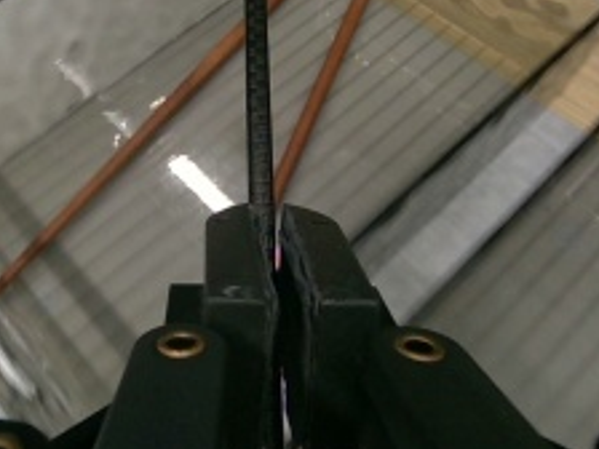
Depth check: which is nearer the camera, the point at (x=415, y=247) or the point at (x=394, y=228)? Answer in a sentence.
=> Of the point at (x=415, y=247) and the point at (x=394, y=228), the camera is closer to the point at (x=394, y=228).
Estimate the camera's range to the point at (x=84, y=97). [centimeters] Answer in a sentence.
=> The camera sees the point at (x=84, y=97) at a depth of 26.1 cm.
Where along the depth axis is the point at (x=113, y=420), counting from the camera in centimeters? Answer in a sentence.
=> The camera is separated from the point at (x=113, y=420) by 5.6 cm.
